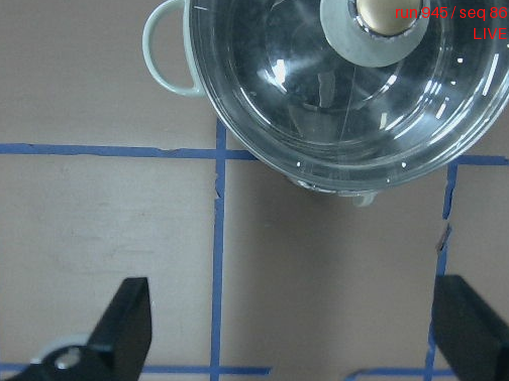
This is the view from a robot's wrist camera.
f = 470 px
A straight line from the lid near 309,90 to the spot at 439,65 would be 0.113 metres long.
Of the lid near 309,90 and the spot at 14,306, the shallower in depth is the lid near 309,90.
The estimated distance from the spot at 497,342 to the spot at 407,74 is 0.346 metres.
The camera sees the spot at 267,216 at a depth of 0.495 metres.
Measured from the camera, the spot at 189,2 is 0.323 metres away.
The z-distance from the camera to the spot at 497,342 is 0.108 metres.
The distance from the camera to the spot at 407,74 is 0.415 metres.
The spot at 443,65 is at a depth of 0.388 metres.
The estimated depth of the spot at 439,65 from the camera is 0.392 metres.
